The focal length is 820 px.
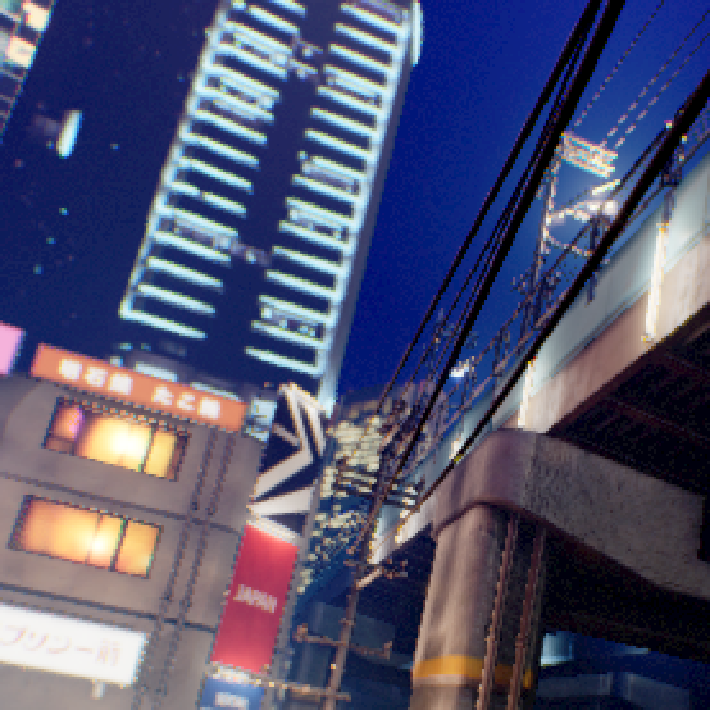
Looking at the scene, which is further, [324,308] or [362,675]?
[324,308]

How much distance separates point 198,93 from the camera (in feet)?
212

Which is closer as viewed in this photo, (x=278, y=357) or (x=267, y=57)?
(x=278, y=357)

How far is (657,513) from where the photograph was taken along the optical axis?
1440 centimetres

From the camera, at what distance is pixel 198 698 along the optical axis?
23.2 m

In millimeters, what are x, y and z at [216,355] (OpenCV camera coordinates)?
(-8640, 562, 57169)

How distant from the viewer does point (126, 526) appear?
80.7ft

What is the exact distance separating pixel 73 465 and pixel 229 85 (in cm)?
4583

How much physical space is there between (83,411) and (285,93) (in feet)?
147

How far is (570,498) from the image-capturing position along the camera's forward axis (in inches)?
559

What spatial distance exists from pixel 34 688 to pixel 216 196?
43.9 m

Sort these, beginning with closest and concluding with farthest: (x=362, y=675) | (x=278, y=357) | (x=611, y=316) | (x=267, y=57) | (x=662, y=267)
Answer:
(x=662, y=267), (x=611, y=316), (x=362, y=675), (x=278, y=357), (x=267, y=57)

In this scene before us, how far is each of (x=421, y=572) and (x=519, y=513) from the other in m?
14.0

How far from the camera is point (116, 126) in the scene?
62.4 meters

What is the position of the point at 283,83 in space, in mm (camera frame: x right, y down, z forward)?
(-4430, -18684, 66540)

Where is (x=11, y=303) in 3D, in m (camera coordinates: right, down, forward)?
(-20.42, -2.32, 56.11)

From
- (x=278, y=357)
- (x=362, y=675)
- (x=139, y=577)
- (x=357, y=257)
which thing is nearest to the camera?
(x=139, y=577)

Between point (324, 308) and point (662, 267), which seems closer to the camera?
point (662, 267)

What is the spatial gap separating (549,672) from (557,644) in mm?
3694

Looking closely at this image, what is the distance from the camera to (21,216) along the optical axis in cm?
5854

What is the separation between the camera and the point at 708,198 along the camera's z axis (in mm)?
10938

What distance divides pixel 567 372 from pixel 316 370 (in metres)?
44.0

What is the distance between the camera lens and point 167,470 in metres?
25.9
